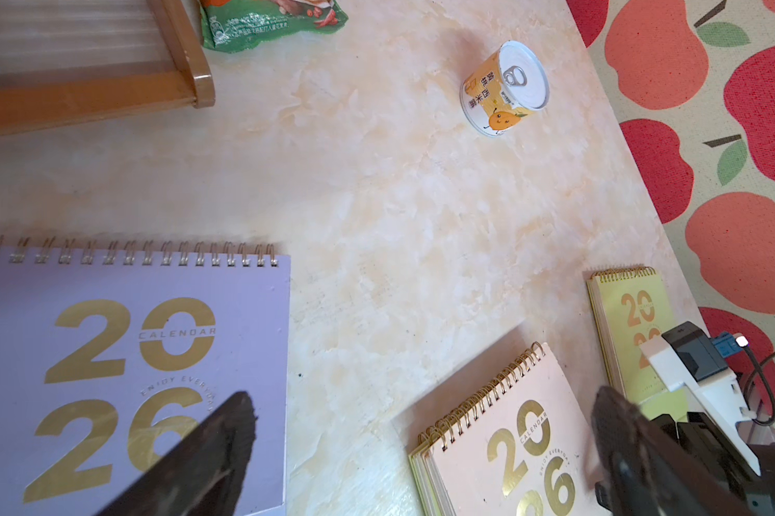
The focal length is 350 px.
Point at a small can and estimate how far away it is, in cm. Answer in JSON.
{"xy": [505, 91], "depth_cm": 34.7}
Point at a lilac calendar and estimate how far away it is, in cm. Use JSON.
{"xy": [86, 349], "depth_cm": 17.5}
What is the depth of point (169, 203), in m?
0.221
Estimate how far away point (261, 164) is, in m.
0.257
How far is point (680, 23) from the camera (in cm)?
55.1
